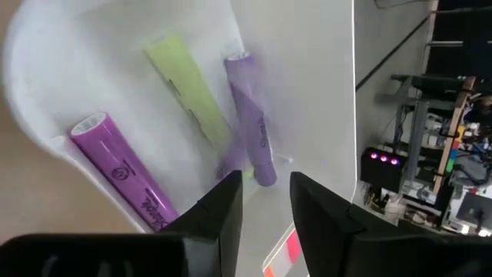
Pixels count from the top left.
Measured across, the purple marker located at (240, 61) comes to 17 mm.
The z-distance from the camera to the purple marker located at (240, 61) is 161 mm.
